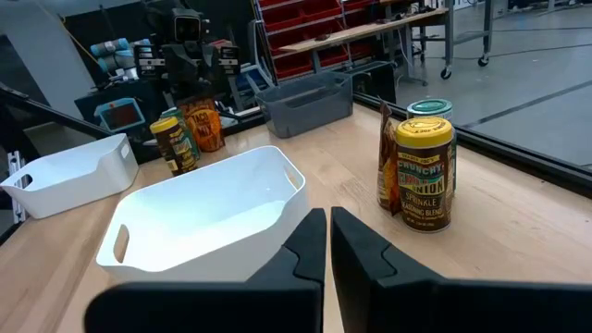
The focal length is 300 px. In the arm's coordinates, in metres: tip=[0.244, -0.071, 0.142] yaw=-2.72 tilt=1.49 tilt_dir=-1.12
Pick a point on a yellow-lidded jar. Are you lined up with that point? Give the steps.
Yellow-lidded jar: pixel (424, 133)
Where the gripper would land, going straight down: below the picture
Offset right in the picture ≈ 0.090 m
Offset up in the picture ≈ 0.157 m
Picture right, in the arm's axes = (cos(yaw), sin(yaw)) = (cos(-2.72), sin(-2.72)) = (-0.912, -0.409)
Picture up, in the arm's axes = (-sin(yaw), cos(yaw)) = (0.409, -0.912)
Move = offset right × picture right + offset up × picture up = 0.090 × (-0.912, -0.409) + 0.157 × (0.409, -0.912) = (-0.018, -0.180) m
Goal = tip + move = (0.244, -0.071) + (-0.018, -0.180) = (0.226, -0.251) m
Distance to move = √((-0.018)² + (-0.180)²) = 0.181 m
Lined up (within 0.02 m)? 0.181 ≥ 0.02, so no
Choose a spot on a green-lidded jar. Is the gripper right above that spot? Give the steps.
Green-lidded jar: pixel (435, 106)
Where the gripper would land, going straight down: below the picture
Offset right in the picture ≈ 0.124 m
Offset up in the picture ≈ 0.217 m
Picture right, in the arm's axes = (cos(yaw), sin(yaw)) = (cos(-2.72), sin(-2.72)) = (-0.912, -0.409)
Picture up, in the arm's axes = (-sin(yaw), cos(yaw)) = (0.409, -0.912)
Move = offset right × picture right + offset up × picture up = 0.124 × (-0.912, -0.409) + 0.217 × (0.409, -0.912) = (-0.024, -0.249) m
Goal = tip + move = (0.244, -0.071) + (-0.024, -0.249) = (0.220, -0.320) m
Distance to move = √((-0.024)² + (-0.249)²) = 0.250 m
Lined up (within 0.02 m)? 0.250 ≥ 0.02, so no
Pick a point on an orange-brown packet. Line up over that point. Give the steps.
Orange-brown packet: pixel (387, 189)
Where the gripper would land, going straight down: below the picture
Offset right in the picture ≈ 0.059 m
Offset up in the picture ≈ 0.194 m
Picture right, in the arm's axes = (cos(yaw), sin(yaw)) = (cos(-2.72), sin(-2.72)) = (-0.912, -0.409)
Picture up, in the arm's axes = (-sin(yaw), cos(yaw)) = (0.409, -0.912)
Move = offset right × picture right + offset up × picture up = 0.059 × (-0.912, -0.409) + 0.194 × (0.409, -0.912) = (0.026, -0.201) m
Goal = tip + move = (0.244, -0.071) + (0.026, -0.201) = (0.270, -0.272) m
Distance to move = √(0.026² + (-0.201)²) = 0.203 m
Already lined up (within 0.02 m)? 0.203 ≥ 0.02, so no
